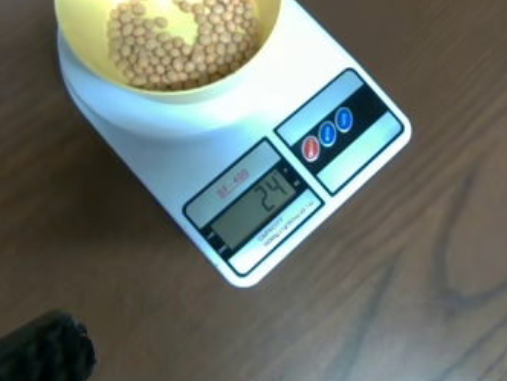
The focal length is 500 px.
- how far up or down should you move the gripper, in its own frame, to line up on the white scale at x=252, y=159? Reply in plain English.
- Move 5.9 centimeters down.
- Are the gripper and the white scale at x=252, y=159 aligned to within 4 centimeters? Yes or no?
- No
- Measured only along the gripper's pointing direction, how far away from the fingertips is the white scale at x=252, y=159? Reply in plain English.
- 20.2 centimeters more.
